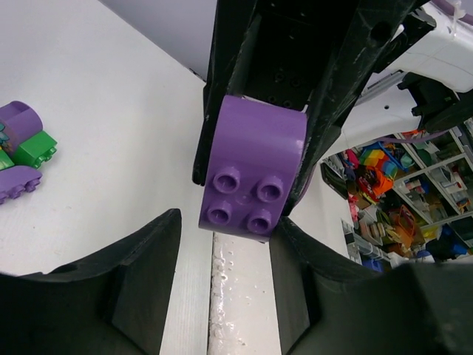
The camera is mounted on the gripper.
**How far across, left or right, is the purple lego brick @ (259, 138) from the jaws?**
0.014m right

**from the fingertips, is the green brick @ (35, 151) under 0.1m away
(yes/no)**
No

